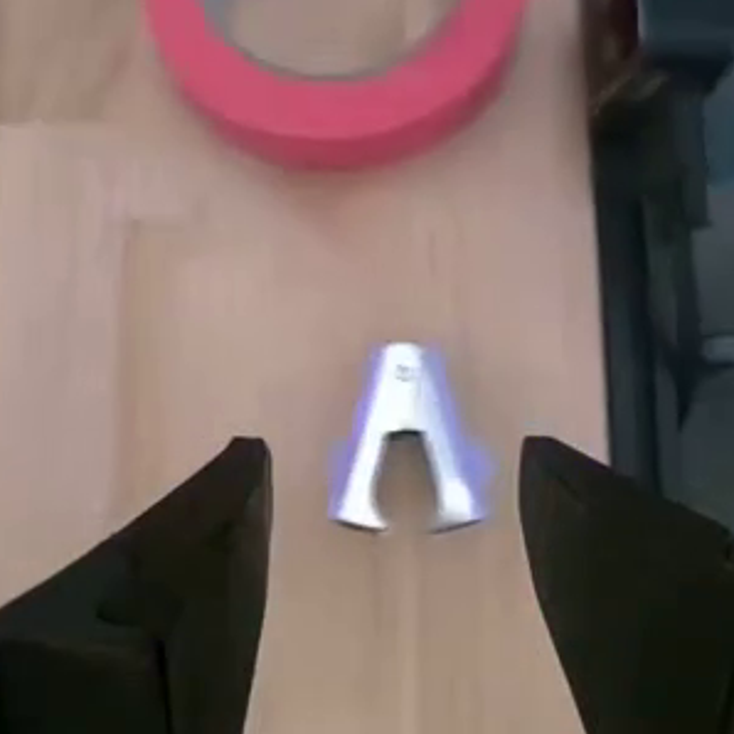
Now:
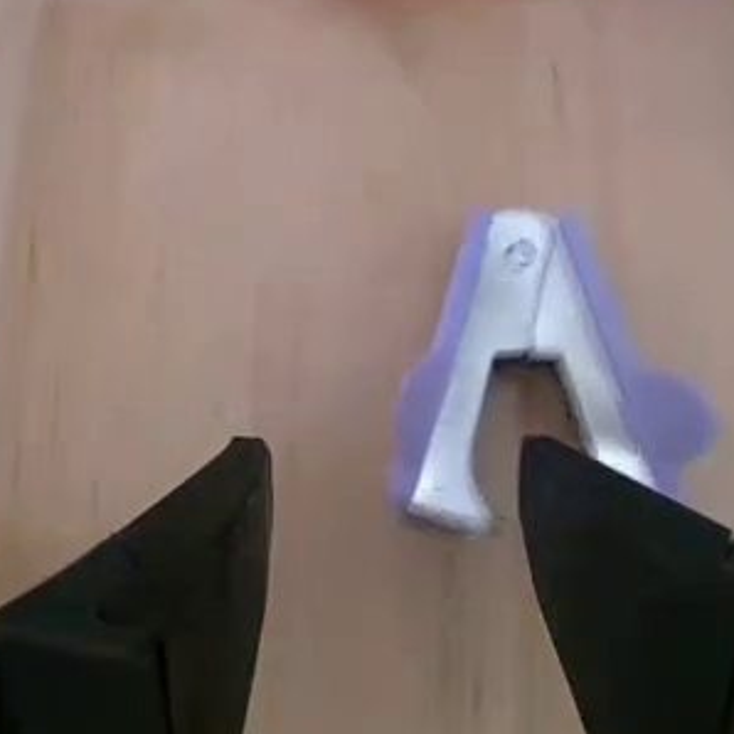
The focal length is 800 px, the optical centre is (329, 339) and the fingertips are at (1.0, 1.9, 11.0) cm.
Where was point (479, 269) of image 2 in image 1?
[378, 380]
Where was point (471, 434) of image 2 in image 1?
[372, 477]
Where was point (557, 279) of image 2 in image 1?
[424, 386]
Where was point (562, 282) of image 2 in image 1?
[427, 387]
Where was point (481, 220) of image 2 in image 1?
[380, 349]
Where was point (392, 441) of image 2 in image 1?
[328, 483]
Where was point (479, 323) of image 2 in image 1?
[377, 413]
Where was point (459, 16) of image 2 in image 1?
[373, 218]
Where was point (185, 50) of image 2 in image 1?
[209, 251]
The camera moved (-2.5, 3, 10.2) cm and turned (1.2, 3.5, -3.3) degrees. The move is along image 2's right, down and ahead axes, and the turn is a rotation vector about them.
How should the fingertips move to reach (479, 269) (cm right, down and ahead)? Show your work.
Match in image 1: (378, 380)
Lens distortion: small
With the camera's turn undone = (378, 380) rotated by (-1.2, -3.5, 3.3) degrees = (326, 398)
Parallax in x = 326 - 479 = -153 px
Pixels from centre = 326 - 329 = -3 px
Depth = (focal length * move right - pixels from centre * move ahead) / parallax = (800 * (-2.5) - (-3) * 10.2) / (-153) = (-2000 - (-30.6)) / (-153) = -1969.4 / (-153) = 12.9 cm
Right of the camera = (x - centre x) * depth / focal length = (479 - 329) * 12.9 / 800 = 2.4 cm
Down from the camera = (y - centre y) * depth / focal length = (269 - 339) * 12.9 / 800 = -1.1 cm
From the fingertips = (right, down, depth) - fingertips = (2.4, -1.1, 12.9) - (1.0, 1.9, 11.0) = (1.4, -3.0, 1.9) cm
Between the fingers? no
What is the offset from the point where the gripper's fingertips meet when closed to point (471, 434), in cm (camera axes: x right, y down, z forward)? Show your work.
Match in image 1: (372, 477)
Lens distortion: small
With the camera's turn undone = (372, 477) rotated by (-1.2, -3.5, 3.3) degrees = (315, 495)
Parallax in x = 315 - 471 = -156 px
Pixels from centre = 315 - 329 = -14 px
Depth = (focal length * move right - pixels from centre * move ahead) / parallax = (800 * (-2.5) - (-14) * 10.2) / (-156) = (-2000 - (-142.8)) / (-156) = -1857.2 / (-156) = 11.9 cm
Right of the camera = (x - centre x) * depth / focal length = (471 - 329) * 11.9 / 800 = 2.1 cm
Down from the camera = (y - centre y) * depth / focal length = (434 - 339) * 11.9 / 800 = 1.4 cm
From the fingertips = (right, down, depth) - fingertips = (2.1, 1.4, 11.9) - (1.0, 1.9, 11.0) = (1.1, -0.5, 0.9) cm
Between the fingers? maybe
